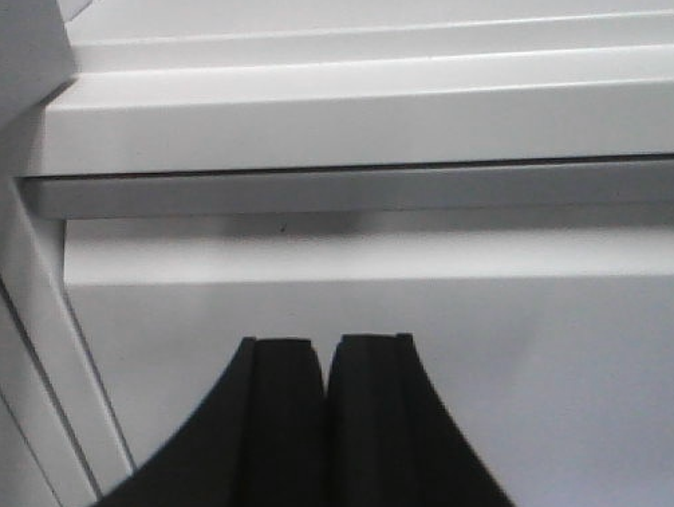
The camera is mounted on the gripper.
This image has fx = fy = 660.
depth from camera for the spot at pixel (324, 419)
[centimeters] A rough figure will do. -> 9 cm
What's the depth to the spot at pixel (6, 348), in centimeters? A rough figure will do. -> 25 cm
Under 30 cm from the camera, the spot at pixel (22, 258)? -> yes
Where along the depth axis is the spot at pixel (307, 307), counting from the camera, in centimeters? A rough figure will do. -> 23 cm
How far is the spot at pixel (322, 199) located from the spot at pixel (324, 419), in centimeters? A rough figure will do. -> 12 cm
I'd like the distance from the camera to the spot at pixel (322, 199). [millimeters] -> 206 mm
